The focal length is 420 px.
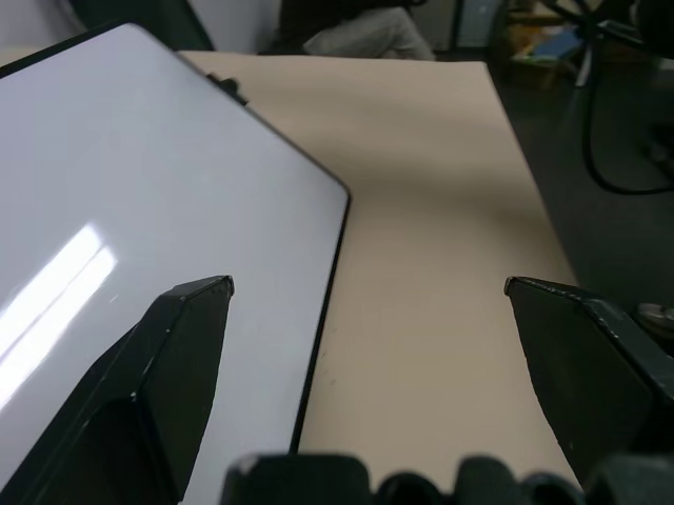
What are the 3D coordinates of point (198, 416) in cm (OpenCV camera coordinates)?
(-2.7, 3.1, 8.1)

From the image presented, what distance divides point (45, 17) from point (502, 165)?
3.344 feet

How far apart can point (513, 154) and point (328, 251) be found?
0.239 meters

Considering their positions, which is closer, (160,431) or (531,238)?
(160,431)

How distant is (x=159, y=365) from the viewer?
6.3cm

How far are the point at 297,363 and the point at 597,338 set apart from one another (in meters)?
0.163

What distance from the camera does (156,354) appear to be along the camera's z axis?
62mm

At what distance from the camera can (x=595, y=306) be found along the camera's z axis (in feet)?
0.241

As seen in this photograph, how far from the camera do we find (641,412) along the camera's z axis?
0.060 meters

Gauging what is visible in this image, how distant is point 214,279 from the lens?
98 millimetres

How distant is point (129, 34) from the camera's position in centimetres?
25.3

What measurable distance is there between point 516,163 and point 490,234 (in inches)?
4.85

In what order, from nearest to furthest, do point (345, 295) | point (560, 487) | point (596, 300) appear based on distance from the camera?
point (560, 487) → point (596, 300) → point (345, 295)

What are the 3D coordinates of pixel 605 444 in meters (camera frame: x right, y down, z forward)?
(0.044, 0.031, 0.067)

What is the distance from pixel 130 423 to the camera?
60 millimetres

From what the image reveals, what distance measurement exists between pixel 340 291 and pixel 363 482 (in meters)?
0.204

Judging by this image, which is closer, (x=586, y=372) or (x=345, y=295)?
(x=586, y=372)

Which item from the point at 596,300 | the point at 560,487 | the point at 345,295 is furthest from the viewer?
the point at 345,295

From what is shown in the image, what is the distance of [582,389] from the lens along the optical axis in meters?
0.073

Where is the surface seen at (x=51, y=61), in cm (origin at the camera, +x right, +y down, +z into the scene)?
(-14.4, -9.8, 20.7)

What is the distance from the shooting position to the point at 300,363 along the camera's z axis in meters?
0.216

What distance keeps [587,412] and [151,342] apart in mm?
74
